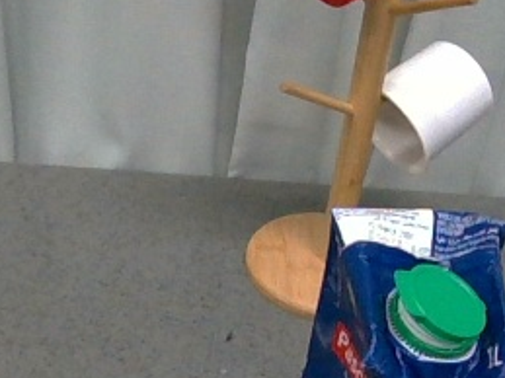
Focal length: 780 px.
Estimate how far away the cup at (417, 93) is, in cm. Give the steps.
Actual size ≈ 6.2 cm
Endpoints: (395, 69), (456, 137)
Size in the image = sqrt((456 - 395)^2 + (137 - 69)^2) = 91 px
Distance from the camera = focal length * actual size / size in the image = 780 * 6.2 / 91 = 53.1 cm
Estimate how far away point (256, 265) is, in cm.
58.3
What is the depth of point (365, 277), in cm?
26.4
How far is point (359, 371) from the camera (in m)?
0.26
